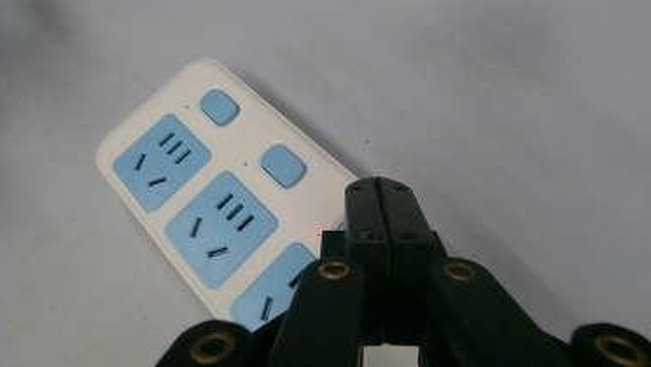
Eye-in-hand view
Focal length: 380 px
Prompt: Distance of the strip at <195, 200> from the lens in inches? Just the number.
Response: 5.9

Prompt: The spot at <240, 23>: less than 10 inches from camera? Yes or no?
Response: Yes.

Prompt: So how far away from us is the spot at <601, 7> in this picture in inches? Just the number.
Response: 7.0

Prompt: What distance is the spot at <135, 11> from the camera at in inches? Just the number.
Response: 9.6

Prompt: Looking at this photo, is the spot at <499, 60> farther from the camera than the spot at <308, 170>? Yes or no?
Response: Yes.

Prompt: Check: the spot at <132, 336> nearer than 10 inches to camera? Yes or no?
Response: Yes.

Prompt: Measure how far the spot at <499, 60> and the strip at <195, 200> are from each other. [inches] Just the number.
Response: 6.0

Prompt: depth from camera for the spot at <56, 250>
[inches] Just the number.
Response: 7.5

